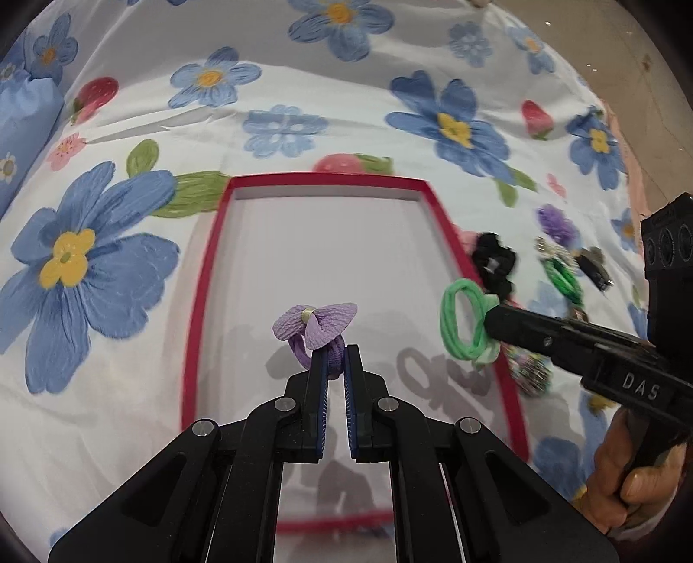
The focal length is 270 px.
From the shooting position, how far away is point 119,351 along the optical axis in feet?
0.48

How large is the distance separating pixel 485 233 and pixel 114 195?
41.3 centimetres

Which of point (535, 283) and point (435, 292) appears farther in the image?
point (535, 283)

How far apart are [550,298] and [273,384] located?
31.3 centimetres

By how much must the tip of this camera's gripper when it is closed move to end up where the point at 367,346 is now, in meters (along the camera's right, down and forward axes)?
(0.024, 0.009, 0.056)

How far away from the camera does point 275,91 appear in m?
0.31

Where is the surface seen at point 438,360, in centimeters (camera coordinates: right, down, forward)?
(7.9, 5.6, 18.5)

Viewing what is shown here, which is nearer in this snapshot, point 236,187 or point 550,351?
point 550,351

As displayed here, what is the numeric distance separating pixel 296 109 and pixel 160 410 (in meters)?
0.38

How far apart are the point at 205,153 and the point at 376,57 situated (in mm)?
318

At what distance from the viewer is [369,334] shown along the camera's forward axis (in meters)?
0.19

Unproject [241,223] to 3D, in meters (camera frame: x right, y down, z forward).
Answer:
(-0.086, -0.058, 0.235)

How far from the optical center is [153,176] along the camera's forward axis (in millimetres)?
235

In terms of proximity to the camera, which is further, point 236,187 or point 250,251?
point 236,187

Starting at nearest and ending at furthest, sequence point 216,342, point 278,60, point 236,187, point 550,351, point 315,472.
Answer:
1. point 550,351
2. point 315,472
3. point 216,342
4. point 236,187
5. point 278,60

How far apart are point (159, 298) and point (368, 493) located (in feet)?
0.67

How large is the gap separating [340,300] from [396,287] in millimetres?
50

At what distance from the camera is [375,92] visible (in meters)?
0.36

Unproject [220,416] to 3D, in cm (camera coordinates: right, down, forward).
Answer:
(-7.2, 8.3, 14.3)

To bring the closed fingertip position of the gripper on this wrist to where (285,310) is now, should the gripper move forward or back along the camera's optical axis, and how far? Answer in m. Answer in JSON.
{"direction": "forward", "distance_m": 0.063}

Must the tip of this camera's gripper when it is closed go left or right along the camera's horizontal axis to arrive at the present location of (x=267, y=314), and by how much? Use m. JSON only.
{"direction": "left", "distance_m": 0.049}

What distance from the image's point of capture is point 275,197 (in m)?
0.26

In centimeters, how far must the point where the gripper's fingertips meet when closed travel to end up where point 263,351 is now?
6.5

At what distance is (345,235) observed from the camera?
0.24 meters

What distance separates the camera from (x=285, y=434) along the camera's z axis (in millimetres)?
70

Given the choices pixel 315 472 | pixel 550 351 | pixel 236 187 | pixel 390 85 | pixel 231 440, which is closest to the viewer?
pixel 231 440

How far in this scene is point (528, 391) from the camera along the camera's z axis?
178 millimetres
